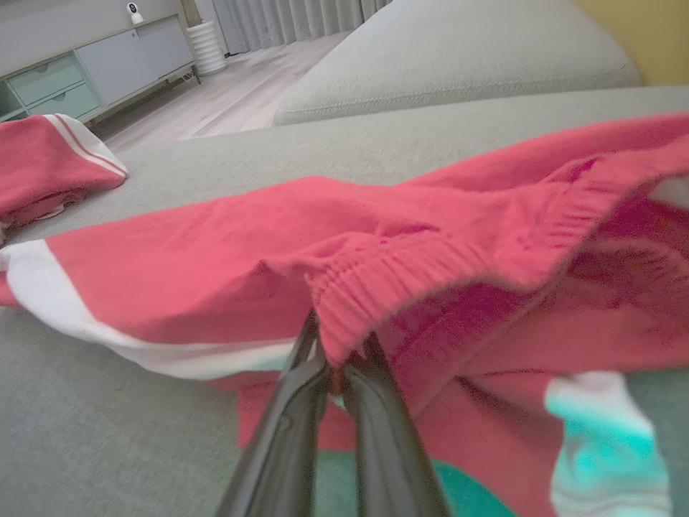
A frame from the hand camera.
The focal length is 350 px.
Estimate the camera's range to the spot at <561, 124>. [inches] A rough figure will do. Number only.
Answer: 10
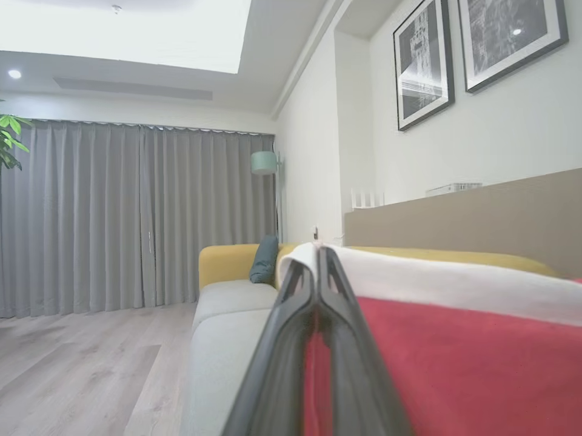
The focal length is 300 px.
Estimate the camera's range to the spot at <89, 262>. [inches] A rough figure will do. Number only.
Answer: 131
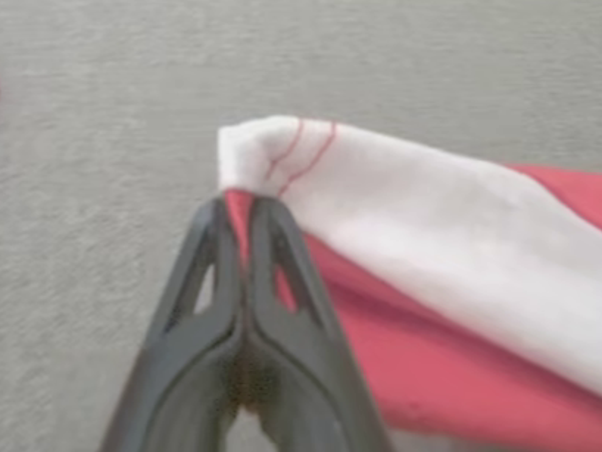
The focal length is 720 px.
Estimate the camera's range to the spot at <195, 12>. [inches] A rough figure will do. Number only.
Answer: 11
